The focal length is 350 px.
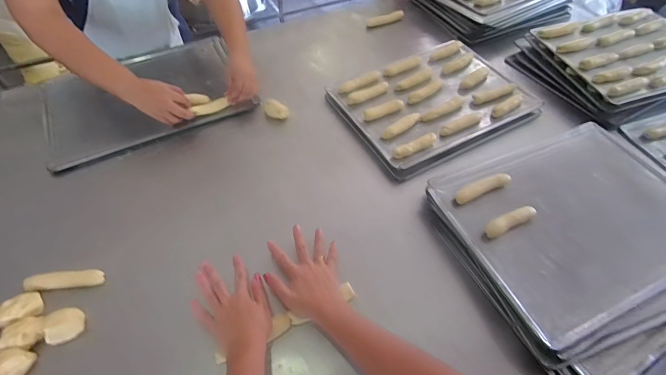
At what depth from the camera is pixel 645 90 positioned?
864 mm

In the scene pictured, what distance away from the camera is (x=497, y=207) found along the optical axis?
2.187 feet

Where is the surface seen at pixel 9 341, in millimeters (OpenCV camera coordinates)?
(-479, 228, 528)

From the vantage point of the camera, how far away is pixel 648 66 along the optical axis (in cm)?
90.7

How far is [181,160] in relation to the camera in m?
0.82

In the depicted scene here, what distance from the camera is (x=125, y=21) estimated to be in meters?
0.90

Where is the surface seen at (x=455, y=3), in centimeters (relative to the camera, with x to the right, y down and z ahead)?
(38.9, -58.2, 110.5)

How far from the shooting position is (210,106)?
33.57 inches

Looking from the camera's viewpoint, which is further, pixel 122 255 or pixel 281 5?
pixel 281 5

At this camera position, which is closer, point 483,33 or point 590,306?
point 590,306

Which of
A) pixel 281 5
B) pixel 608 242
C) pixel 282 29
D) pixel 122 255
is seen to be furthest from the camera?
pixel 281 5

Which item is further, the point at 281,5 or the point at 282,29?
the point at 281,5

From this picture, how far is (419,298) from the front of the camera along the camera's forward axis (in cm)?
61.8

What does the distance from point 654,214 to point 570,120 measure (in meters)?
0.30

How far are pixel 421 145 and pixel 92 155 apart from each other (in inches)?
28.99

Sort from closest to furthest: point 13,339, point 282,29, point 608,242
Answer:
point 13,339 < point 608,242 < point 282,29

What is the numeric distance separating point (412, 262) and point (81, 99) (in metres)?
0.86

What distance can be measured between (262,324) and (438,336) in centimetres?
28.4

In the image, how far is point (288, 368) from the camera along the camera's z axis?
0.55 metres

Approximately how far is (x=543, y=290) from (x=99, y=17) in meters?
1.13

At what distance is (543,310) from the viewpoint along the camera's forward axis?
21.51 inches

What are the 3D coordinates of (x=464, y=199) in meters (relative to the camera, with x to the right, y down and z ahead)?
(0.247, 0.022, 0.654)
